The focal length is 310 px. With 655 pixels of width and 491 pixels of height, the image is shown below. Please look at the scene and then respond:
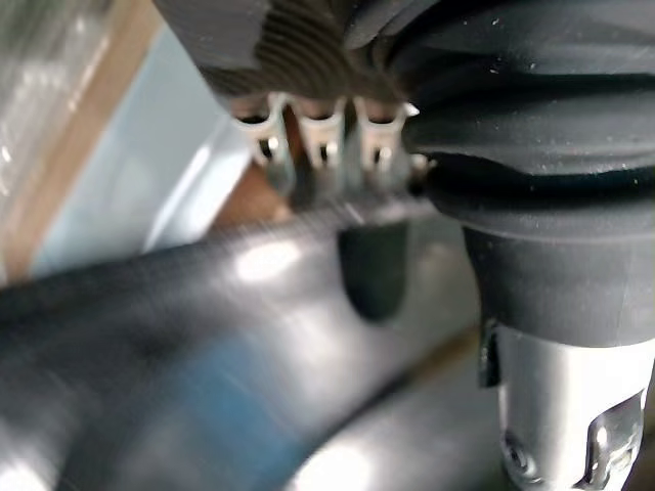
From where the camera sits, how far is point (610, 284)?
6.1 centimetres

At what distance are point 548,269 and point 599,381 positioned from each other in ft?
0.099

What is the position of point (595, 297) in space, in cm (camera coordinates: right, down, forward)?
(5.3, 0.9, 6.3)

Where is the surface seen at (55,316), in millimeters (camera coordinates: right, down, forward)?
(-151, 33, 167)

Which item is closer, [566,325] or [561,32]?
[561,32]

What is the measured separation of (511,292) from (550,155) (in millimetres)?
33

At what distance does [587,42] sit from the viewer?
0.048m

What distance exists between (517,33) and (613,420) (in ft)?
0.300

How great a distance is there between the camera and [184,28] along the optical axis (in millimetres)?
74

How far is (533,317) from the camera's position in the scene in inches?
2.86

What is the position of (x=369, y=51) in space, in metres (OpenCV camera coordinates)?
(0.008, -0.046, 0.071)

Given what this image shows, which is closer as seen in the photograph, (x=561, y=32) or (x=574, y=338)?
(x=561, y=32)

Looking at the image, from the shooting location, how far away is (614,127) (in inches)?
1.95

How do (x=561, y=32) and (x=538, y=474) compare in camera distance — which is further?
(x=538, y=474)

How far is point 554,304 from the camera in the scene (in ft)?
0.222

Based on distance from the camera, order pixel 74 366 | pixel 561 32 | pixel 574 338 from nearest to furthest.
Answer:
pixel 561 32
pixel 574 338
pixel 74 366

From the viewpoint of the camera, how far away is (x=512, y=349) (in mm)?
82

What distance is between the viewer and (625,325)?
0.064 meters

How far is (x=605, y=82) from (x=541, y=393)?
7.5 centimetres

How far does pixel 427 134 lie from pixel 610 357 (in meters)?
0.063

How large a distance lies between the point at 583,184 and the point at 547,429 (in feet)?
0.252

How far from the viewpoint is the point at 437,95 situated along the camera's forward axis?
0.218 feet

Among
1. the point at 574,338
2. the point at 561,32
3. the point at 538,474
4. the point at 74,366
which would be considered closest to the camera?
the point at 561,32
